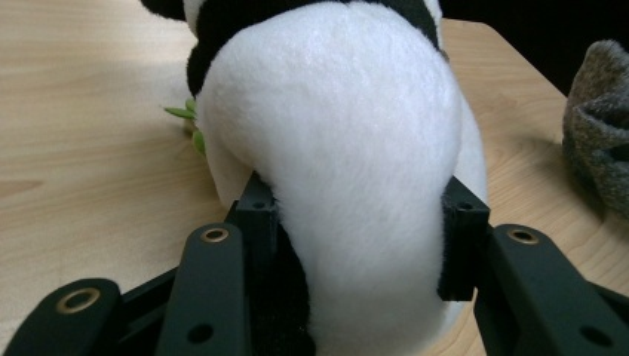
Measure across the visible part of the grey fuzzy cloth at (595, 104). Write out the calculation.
Physical size: about 15.1 cm
Edges: (595, 43), (595, 189)
Apparent size = 189 - 43 = 146 px
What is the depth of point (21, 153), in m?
0.16
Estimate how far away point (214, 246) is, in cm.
6.8
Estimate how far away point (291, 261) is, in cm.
8.5
